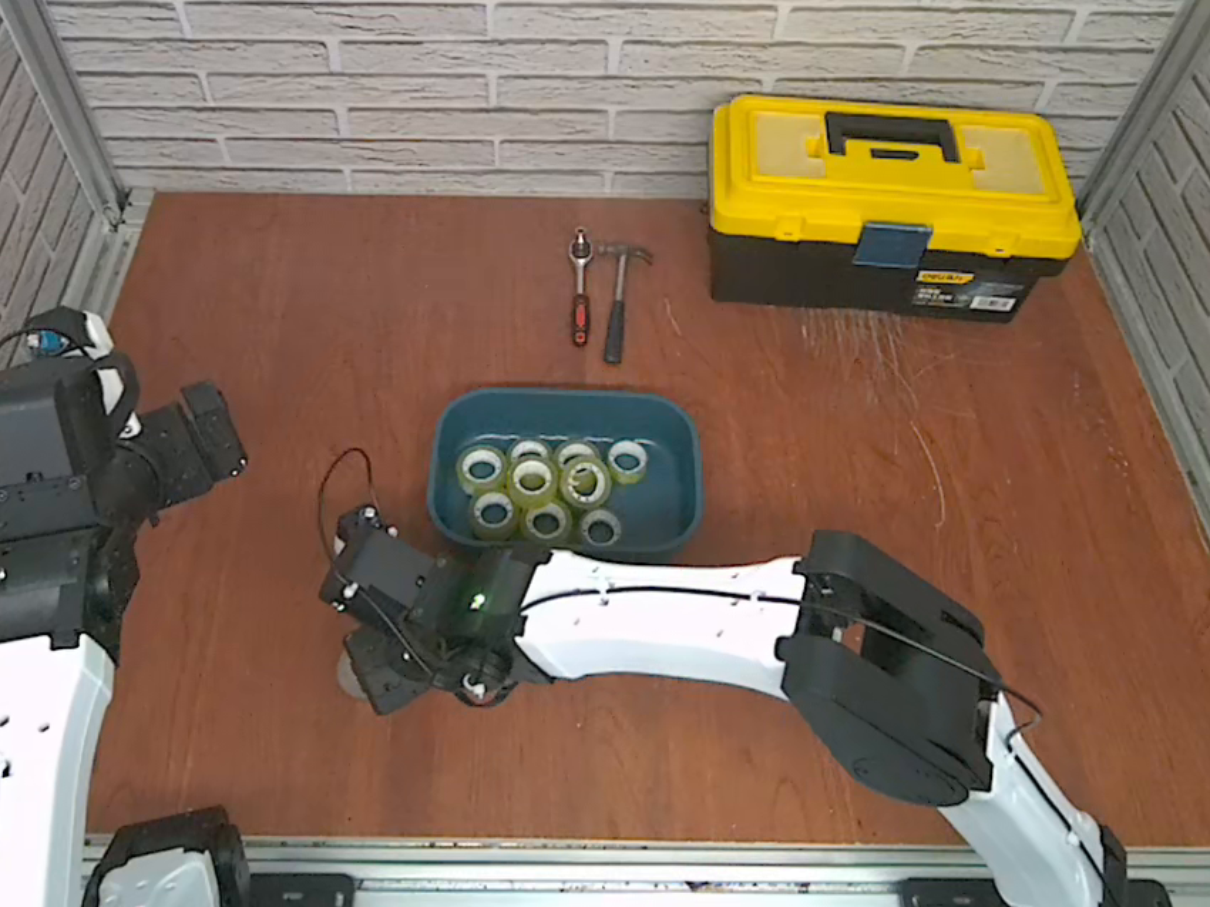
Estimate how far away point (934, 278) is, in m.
1.06
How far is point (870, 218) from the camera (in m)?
1.01
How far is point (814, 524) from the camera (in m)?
0.97
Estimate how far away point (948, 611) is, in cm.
55.0
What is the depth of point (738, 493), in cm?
99.4
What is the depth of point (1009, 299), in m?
1.08
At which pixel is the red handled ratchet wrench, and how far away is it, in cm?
(581, 245), 116.7 cm
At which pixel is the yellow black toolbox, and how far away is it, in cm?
(951, 211), 100.4 cm
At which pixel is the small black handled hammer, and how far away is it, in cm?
(625, 252), 117.3 cm
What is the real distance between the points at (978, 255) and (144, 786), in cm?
88.2
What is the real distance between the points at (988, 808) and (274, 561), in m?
0.62
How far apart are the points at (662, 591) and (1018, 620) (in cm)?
49.8
